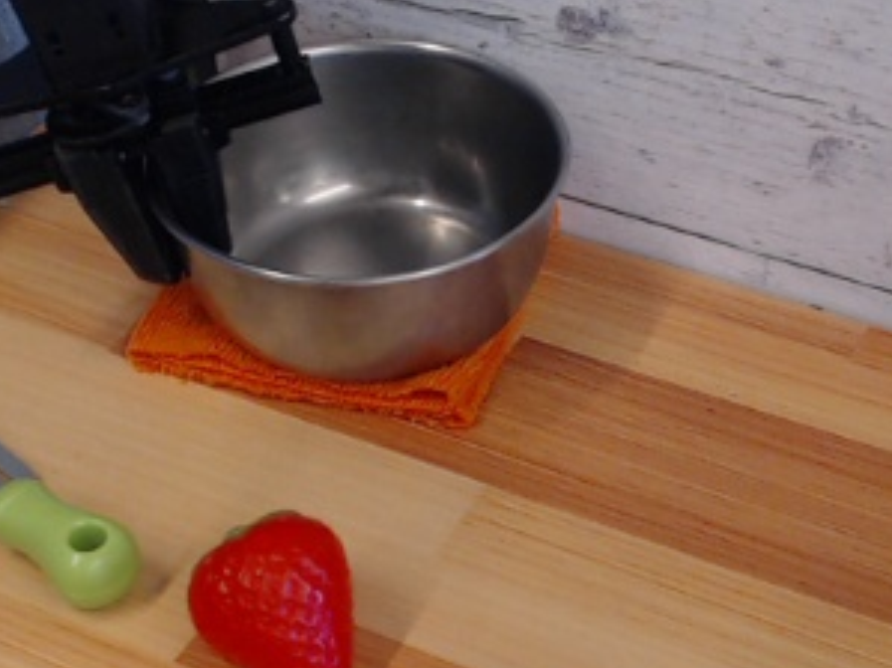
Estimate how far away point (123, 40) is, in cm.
46.6
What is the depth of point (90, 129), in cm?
49.4
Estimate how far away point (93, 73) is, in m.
0.471
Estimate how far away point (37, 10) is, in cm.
45.6
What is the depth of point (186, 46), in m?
0.477
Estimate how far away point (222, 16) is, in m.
0.484
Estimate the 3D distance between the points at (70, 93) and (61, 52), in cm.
1.2
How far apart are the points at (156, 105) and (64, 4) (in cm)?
4.5
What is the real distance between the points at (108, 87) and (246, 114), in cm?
3.9
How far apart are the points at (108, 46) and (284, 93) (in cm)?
4.9
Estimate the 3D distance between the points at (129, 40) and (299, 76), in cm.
4.7
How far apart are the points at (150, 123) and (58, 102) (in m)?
0.026
